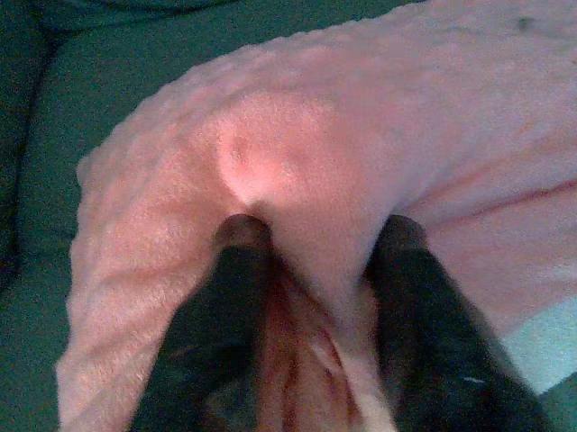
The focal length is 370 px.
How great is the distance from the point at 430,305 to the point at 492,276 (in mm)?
45

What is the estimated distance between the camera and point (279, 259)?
8.5cm

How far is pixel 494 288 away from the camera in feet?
0.313

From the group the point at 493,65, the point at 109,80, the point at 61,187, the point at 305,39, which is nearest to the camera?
the point at 493,65

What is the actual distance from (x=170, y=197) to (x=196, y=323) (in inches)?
2.06

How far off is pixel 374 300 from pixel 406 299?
1.5 centimetres

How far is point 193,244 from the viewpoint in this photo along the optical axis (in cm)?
10.0

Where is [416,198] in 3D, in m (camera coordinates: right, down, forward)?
(0.032, -0.004, 0.095)

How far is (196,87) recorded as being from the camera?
6.19 inches

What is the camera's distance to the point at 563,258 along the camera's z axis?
9.8cm

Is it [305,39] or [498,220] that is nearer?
[498,220]

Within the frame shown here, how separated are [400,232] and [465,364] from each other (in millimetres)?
29

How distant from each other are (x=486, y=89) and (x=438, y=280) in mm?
77

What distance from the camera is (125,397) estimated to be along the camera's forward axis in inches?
3.05

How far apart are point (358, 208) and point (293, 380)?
1.63 inches

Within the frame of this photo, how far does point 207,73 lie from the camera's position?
16.5 centimetres

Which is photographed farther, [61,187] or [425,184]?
[61,187]

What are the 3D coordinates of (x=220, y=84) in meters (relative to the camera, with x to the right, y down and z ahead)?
(-0.029, -0.053, 0.147)

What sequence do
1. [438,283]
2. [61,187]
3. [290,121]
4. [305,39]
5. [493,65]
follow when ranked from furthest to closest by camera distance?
[61,187], [305,39], [493,65], [290,121], [438,283]

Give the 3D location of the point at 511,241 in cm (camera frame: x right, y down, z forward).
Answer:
(6.1, 0.7, 10.2)

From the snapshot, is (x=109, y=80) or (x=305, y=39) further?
(x=109, y=80)

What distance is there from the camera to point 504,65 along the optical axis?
0.127 meters

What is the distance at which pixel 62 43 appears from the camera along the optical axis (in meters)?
0.367
